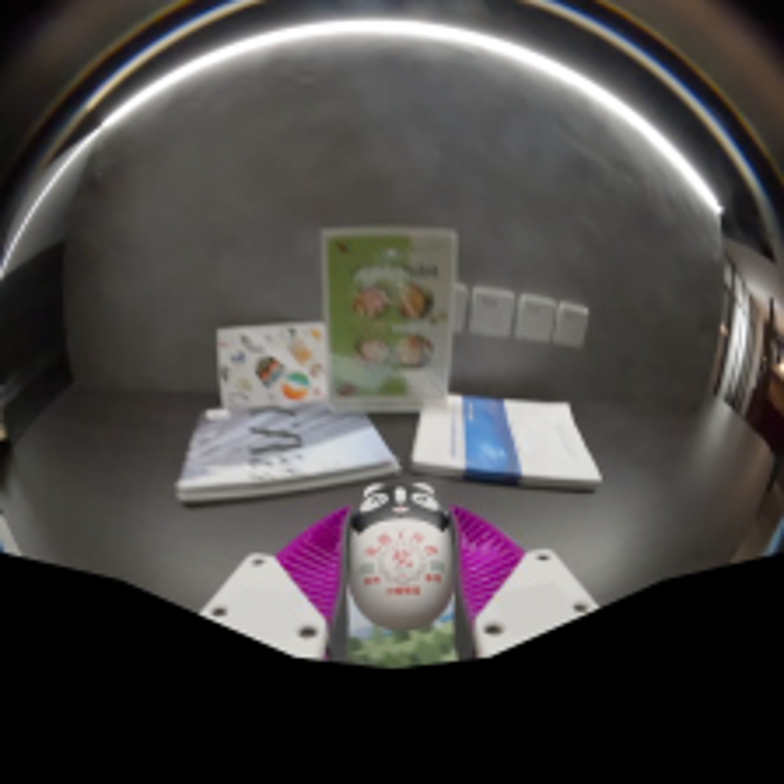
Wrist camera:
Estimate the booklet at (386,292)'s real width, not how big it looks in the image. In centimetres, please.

20.2 centimetres

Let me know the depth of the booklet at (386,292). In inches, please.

18.6 inches

